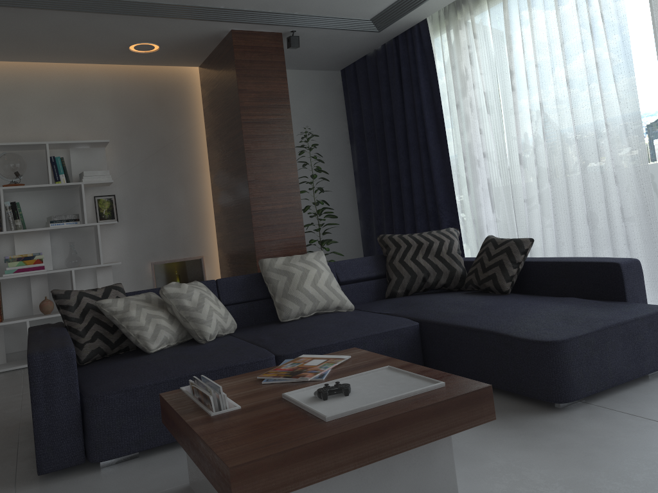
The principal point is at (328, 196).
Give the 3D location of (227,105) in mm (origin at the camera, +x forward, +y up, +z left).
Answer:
(4930, 785, 885)

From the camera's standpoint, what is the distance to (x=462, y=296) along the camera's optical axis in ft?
11.1

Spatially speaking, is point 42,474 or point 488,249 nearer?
point 42,474

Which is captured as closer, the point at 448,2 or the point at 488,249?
the point at 488,249

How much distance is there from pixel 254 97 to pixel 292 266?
1787 mm

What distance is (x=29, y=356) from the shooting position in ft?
7.23

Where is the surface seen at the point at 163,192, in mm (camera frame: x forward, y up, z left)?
(5449, 35, 1589)

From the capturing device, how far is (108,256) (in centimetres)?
516

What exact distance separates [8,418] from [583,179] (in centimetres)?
376

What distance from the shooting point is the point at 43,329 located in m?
2.81

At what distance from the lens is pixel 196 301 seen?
306 centimetres

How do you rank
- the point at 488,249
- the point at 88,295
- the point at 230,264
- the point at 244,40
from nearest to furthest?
the point at 88,295
the point at 488,249
the point at 244,40
the point at 230,264

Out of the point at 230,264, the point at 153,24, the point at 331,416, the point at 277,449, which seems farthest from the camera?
the point at 230,264

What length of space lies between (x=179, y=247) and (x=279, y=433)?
4213 mm

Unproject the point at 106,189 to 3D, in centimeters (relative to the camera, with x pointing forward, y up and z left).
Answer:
(521, 6, 204)

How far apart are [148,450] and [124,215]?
3.21 metres

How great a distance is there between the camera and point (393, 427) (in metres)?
1.50

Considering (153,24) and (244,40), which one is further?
(244,40)

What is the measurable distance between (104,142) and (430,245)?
9.83 ft

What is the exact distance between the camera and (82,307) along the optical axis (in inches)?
114

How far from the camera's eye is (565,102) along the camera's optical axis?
12.9ft

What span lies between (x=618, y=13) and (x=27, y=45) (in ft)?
14.1

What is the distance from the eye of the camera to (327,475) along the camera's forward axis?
4.58 feet
